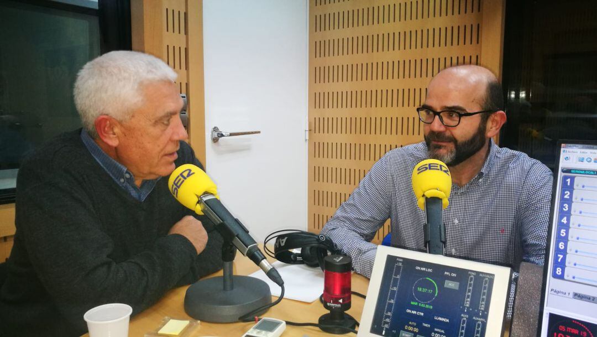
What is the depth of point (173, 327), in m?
1.190
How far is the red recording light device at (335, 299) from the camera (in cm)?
120.3
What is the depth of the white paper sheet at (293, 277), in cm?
152.7
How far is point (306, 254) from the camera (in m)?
1.646
